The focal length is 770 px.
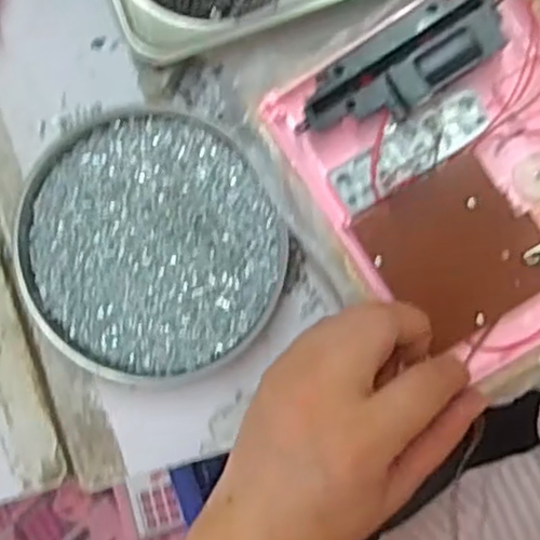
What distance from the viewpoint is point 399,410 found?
318 mm

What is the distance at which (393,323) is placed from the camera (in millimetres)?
319

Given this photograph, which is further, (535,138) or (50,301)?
(50,301)

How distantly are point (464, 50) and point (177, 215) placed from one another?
0.168 metres

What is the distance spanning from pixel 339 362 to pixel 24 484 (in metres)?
0.201

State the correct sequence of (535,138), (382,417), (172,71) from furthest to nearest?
(172,71), (535,138), (382,417)

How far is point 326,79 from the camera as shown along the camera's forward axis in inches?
13.58

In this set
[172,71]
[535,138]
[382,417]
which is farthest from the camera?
[172,71]

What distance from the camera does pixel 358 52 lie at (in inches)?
13.52

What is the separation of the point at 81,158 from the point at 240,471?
0.571ft

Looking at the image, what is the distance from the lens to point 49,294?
405 mm

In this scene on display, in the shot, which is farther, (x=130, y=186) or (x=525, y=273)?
(x=130, y=186)

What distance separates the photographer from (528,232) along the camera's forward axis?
1.146 feet

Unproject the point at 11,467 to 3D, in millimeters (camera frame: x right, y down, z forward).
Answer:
(-136, 103, 423)

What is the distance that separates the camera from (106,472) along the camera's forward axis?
0.427m

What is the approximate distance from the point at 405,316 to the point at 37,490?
0.224 meters

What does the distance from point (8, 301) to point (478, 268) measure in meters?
0.242

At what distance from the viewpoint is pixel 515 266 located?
1.154 ft

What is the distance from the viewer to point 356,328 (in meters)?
0.324

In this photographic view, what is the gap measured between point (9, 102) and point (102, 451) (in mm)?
193

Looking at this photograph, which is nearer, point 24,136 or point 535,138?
point 535,138

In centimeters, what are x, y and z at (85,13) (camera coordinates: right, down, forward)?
(-9.7, -13.5, 40.1)

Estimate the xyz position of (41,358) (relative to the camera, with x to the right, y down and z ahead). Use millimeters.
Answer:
(-121, 46, 422)
